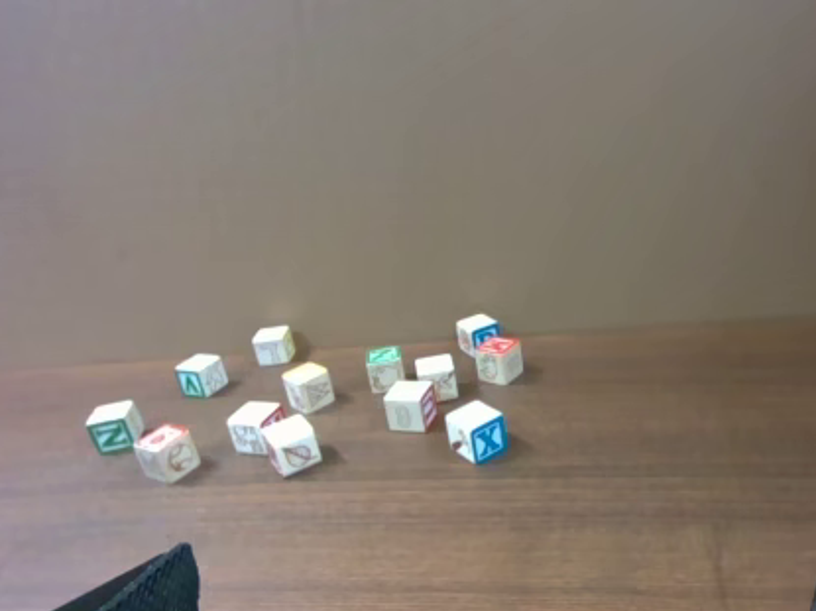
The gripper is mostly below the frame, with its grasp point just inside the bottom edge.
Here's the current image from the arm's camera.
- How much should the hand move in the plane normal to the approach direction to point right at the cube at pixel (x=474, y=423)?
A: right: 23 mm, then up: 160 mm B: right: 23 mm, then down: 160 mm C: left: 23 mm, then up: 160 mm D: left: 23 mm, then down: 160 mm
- D
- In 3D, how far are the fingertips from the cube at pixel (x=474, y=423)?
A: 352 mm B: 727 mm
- A
